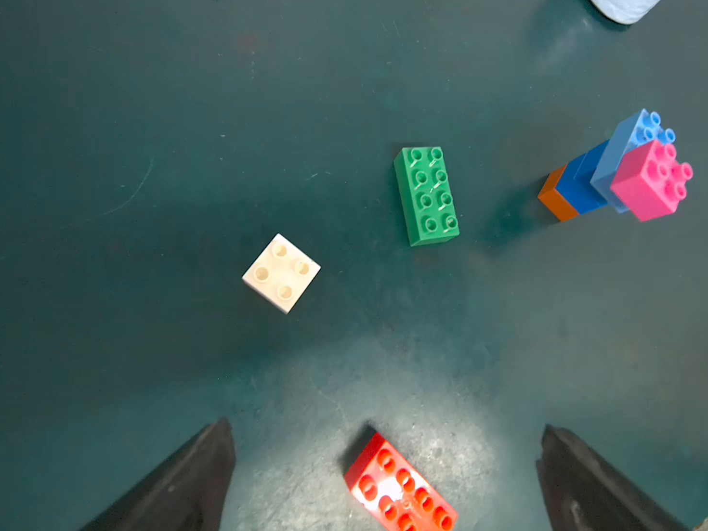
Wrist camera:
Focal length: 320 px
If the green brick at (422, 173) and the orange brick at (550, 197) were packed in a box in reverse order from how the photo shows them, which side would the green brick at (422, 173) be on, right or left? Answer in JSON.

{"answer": "right"}

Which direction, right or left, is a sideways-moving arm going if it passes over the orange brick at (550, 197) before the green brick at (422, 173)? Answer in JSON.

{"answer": "left"}

